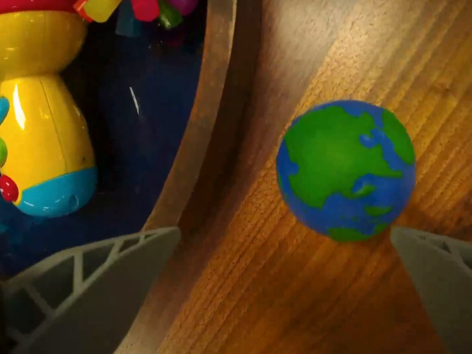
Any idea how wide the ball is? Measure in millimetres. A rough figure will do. I'd put it at 57 millimeters.
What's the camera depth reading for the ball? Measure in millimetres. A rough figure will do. 120 millimeters, roughly.
